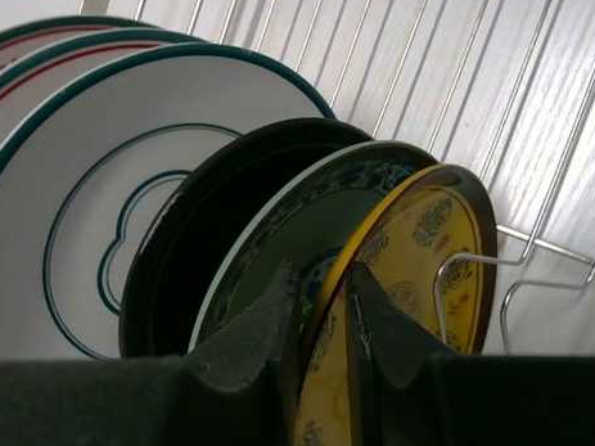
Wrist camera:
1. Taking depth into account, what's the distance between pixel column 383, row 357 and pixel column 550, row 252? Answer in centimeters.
20 centimeters
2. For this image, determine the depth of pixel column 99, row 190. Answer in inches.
8 inches
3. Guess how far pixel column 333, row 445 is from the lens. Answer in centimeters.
17 centimeters
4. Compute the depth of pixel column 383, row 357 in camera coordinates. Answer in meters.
0.08 meters
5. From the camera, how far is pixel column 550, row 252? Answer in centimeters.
24 centimeters
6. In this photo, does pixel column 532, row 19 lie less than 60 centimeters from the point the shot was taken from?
Yes
